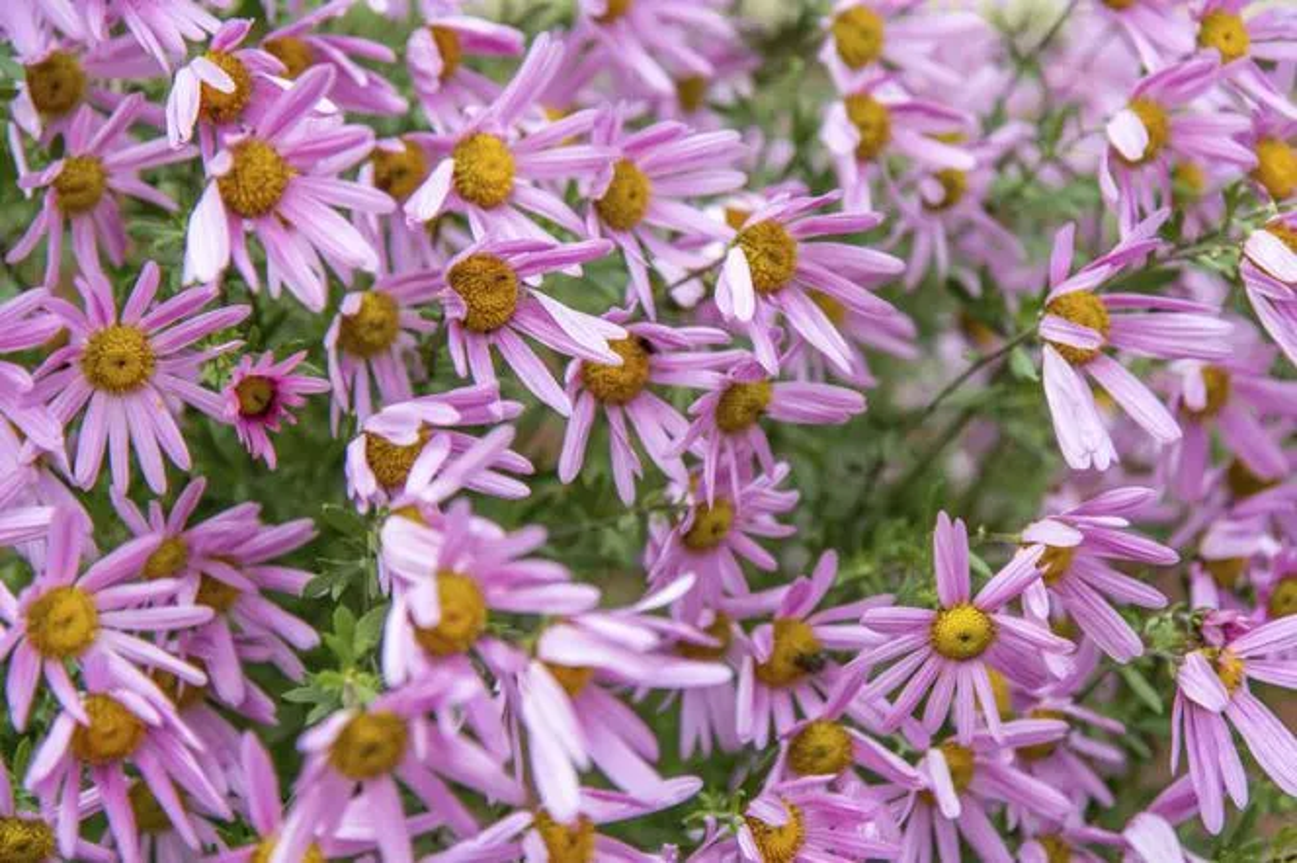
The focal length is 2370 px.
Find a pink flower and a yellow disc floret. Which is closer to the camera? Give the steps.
Pink flower: at (286, 198), depth ~ 51.6 cm
Yellow disc floret: at (370, 744), depth ~ 43.4 cm
Comparison: 43.4 < 51.6
Closer: yellow disc floret
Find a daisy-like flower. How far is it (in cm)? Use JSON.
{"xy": [1120, 330], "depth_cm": 56.7}
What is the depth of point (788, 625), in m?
0.56
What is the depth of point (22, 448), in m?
0.51
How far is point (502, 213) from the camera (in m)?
0.55
